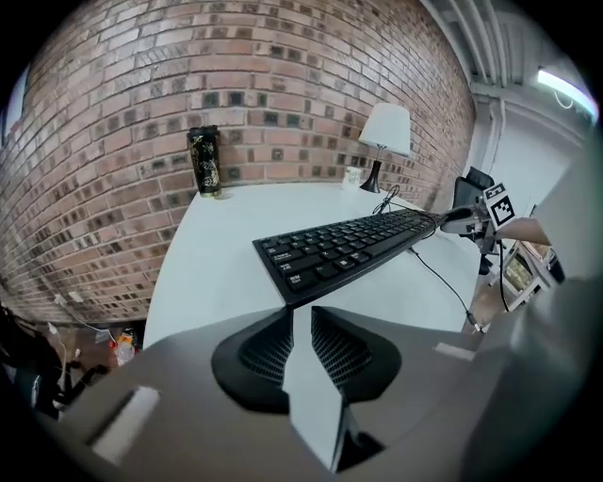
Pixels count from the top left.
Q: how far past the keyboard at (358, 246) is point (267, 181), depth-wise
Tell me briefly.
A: About 0.323 m.
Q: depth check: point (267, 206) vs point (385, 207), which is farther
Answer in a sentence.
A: That would be point (385, 207).
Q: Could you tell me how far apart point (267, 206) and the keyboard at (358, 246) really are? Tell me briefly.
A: Close to 0.242 m.
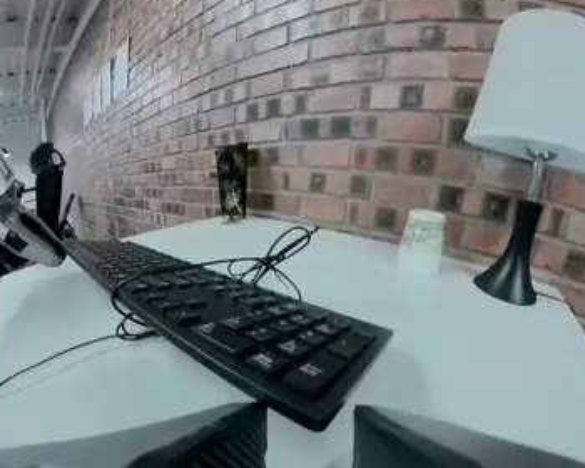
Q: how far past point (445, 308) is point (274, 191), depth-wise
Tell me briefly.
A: About 0.421 m.
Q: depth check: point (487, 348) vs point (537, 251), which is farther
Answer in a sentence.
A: That would be point (537, 251).
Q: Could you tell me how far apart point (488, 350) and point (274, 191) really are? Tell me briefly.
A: Close to 0.588 m.
